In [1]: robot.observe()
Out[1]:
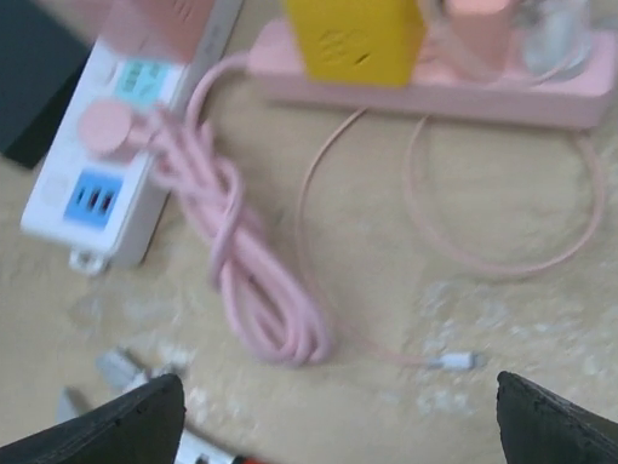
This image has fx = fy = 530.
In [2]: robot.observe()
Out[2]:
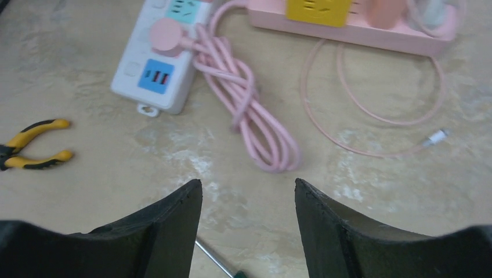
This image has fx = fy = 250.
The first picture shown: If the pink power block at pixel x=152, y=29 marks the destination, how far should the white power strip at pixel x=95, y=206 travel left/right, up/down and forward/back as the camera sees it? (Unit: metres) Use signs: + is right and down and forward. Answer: +0.042, -0.098, -0.021
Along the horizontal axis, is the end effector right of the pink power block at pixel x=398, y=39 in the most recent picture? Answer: No
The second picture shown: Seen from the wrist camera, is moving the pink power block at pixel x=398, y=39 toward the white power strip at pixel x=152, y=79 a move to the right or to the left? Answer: left
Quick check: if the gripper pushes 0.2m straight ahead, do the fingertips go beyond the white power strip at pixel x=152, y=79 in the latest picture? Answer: Yes
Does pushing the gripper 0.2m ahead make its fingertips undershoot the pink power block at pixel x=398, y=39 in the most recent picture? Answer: No
